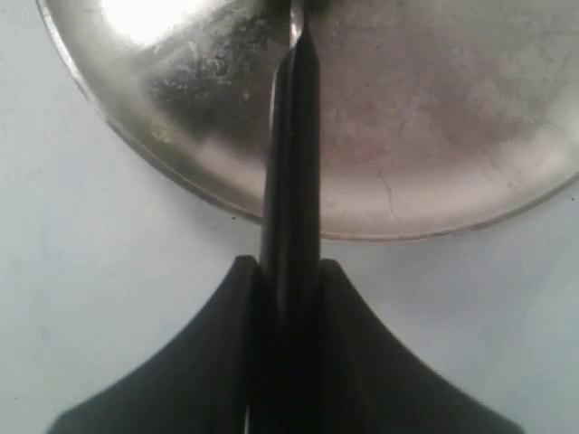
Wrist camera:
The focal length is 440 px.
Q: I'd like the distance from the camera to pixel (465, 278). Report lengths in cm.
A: 19.2 cm
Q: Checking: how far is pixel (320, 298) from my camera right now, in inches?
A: 4.1 in
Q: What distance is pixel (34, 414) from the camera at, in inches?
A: 7.2 in
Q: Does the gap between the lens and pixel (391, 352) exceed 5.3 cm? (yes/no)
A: Yes
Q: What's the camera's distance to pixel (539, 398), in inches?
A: 7.4 in
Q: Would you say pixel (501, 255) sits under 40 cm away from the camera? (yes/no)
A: Yes
